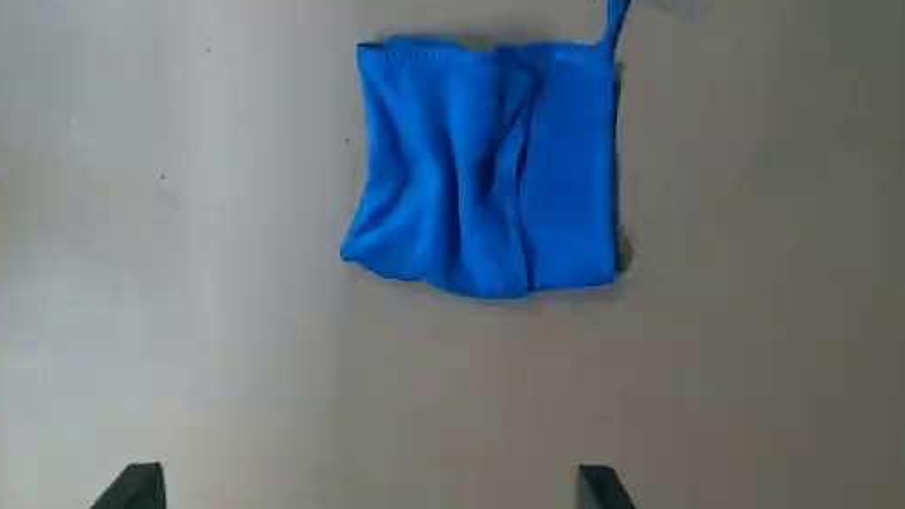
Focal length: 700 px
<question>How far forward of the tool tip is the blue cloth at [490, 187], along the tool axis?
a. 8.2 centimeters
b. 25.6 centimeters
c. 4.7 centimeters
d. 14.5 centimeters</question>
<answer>b</answer>
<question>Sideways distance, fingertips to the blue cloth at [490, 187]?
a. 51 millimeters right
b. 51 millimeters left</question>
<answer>a</answer>
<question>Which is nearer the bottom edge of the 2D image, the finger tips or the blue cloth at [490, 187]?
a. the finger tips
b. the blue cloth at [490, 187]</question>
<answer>a</answer>
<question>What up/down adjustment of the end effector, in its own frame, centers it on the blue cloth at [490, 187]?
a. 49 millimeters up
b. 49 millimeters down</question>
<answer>a</answer>
